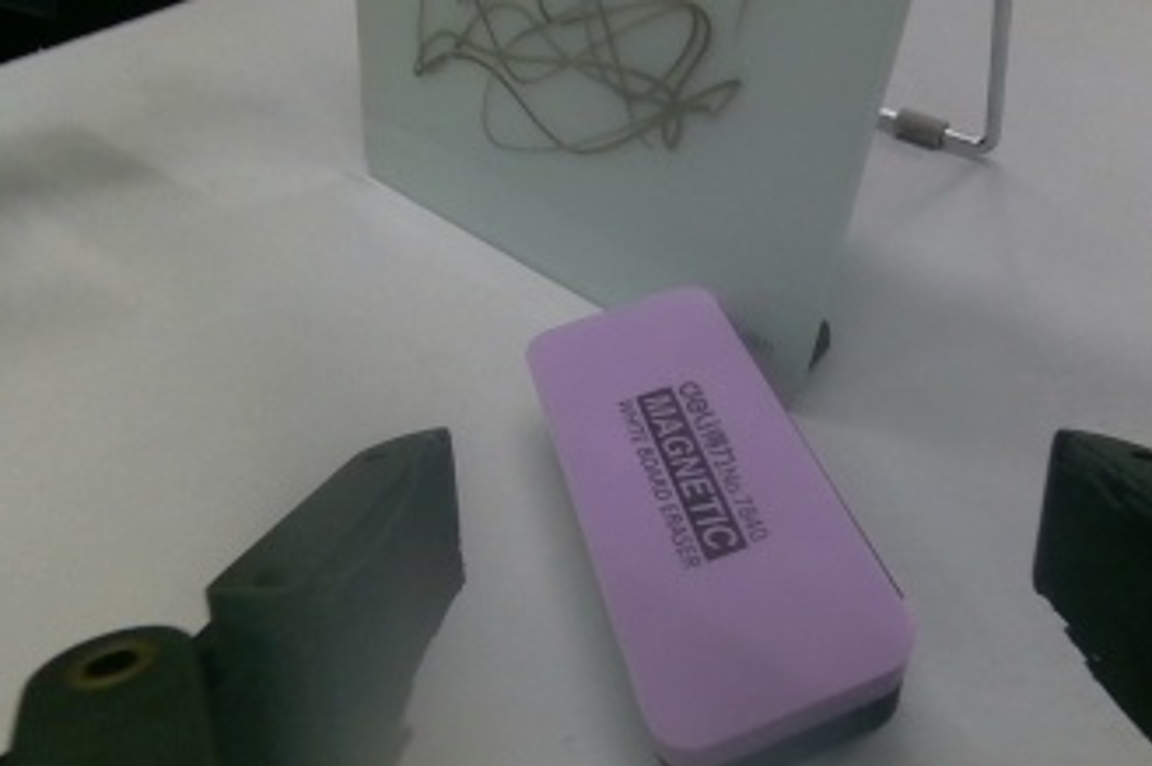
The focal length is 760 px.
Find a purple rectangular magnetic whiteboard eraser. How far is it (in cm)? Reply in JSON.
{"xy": [761, 624], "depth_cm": 13.5}
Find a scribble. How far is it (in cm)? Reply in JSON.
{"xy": [540, 47], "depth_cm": 21.8}
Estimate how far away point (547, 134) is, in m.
0.227
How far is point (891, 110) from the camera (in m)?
0.298
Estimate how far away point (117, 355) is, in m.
0.247
